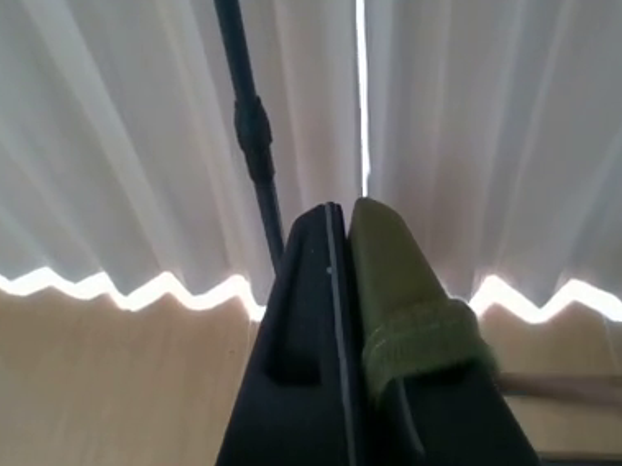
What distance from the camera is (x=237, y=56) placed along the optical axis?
1.458ft

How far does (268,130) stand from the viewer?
498mm

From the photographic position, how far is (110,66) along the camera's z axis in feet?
2.67

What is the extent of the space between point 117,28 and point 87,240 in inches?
22.01

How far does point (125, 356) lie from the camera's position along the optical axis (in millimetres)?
1234

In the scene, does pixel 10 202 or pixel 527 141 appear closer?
pixel 527 141

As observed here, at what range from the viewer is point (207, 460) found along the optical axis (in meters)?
1.08

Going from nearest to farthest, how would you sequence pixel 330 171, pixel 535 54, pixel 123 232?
pixel 535 54 → pixel 330 171 → pixel 123 232

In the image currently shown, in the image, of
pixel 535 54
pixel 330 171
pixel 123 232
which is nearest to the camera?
pixel 535 54

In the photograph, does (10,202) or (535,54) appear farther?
(10,202)

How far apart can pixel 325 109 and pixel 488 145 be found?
0.856 ft

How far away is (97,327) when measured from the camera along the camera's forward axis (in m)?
1.28

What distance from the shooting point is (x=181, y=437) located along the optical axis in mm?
1113

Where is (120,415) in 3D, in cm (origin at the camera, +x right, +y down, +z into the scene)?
(-41.7, 40.0, 115.0)

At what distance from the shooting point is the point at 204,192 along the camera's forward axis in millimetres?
1039

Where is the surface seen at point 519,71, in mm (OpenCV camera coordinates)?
(287, -224, 745)

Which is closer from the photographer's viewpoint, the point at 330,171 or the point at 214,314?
the point at 330,171

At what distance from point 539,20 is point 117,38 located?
0.58m

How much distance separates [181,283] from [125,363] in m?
0.22

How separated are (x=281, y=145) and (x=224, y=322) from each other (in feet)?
1.74

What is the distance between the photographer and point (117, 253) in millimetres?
1225

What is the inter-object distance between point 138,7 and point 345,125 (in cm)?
34.1

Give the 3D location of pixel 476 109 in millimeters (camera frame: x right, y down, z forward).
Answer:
(244, -184, 799)
